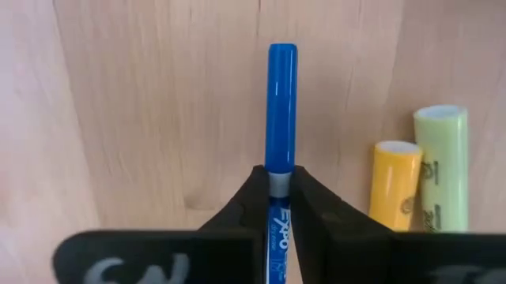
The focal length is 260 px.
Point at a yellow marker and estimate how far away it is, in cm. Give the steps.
Location: (396, 185)
Opposite edges: (372, 181), (416, 188)
Size in pixels = √((416 − 372)² + (188 − 181)²) = 45 px
Physical size ≈ 1.8 cm
Depth = focal length × physical size / size in pixels = 260 × 1.8 / 45 = 10.4 cm
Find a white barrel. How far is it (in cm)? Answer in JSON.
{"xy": [281, 189], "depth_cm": 9.8}
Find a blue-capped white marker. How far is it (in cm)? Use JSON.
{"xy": [282, 102], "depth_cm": 9.3}
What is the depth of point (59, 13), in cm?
10.0
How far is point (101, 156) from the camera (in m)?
0.12
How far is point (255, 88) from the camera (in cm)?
11.2
